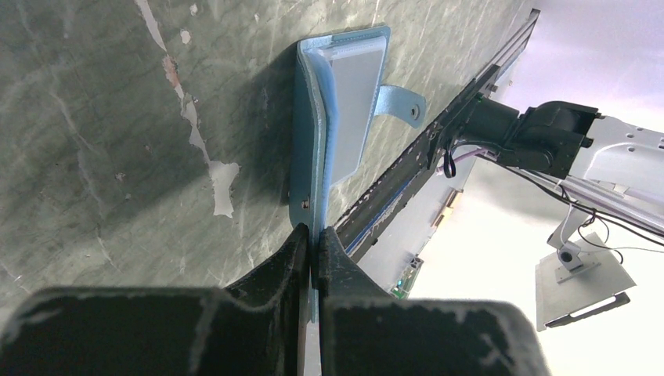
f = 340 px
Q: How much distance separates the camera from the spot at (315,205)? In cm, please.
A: 12.5 cm
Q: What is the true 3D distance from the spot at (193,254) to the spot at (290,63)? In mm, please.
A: 103 mm
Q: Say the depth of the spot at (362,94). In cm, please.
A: 20.9 cm
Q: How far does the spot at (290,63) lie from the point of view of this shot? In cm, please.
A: 15.5 cm
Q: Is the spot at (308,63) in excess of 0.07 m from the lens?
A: yes
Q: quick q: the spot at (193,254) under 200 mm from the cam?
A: yes
